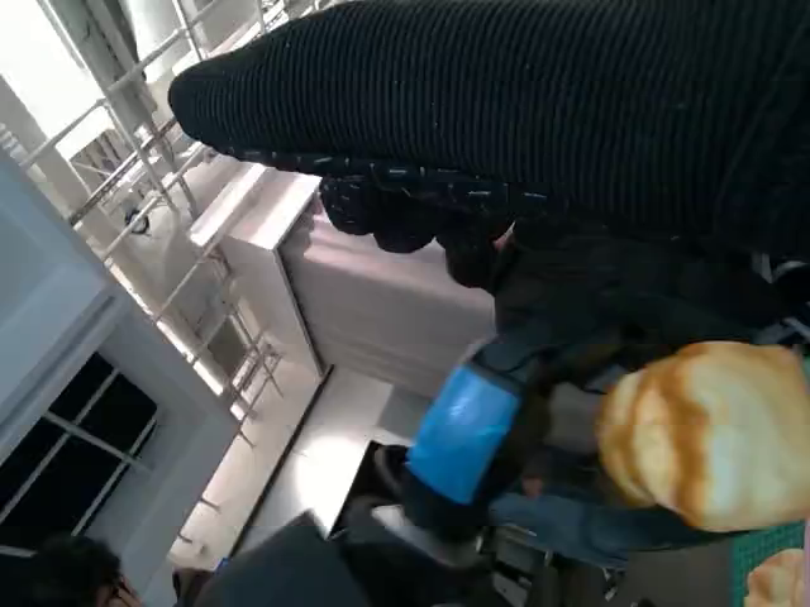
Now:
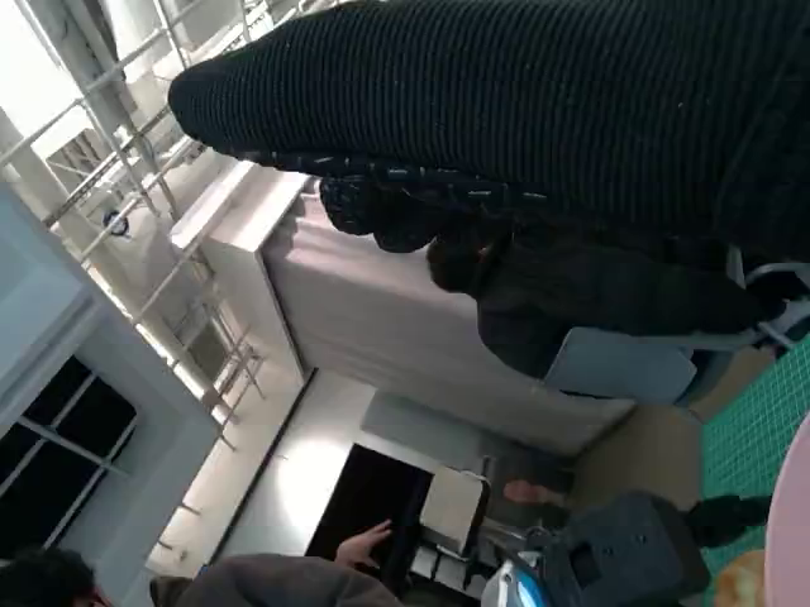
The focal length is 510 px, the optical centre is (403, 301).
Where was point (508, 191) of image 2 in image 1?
on the gripper
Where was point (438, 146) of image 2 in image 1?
on the gripper
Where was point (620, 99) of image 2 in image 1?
on the gripper
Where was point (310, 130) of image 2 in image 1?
on the gripper
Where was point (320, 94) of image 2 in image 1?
on the gripper
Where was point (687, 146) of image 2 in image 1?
on the gripper
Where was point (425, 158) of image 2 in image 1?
on the gripper
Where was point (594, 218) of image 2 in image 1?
on the gripper
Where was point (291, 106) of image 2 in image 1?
on the gripper
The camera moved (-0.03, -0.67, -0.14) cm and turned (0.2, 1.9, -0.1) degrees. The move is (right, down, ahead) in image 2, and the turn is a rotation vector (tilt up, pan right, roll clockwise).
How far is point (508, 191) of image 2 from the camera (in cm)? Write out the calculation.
Same point in image 1: it moves with the camera, so can't triangulate
Depth ≈ 6.6 cm
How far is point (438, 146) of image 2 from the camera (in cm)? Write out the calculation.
Same point in image 1: it moves with the camera, so can't triangulate
Depth ≈ 6.6 cm
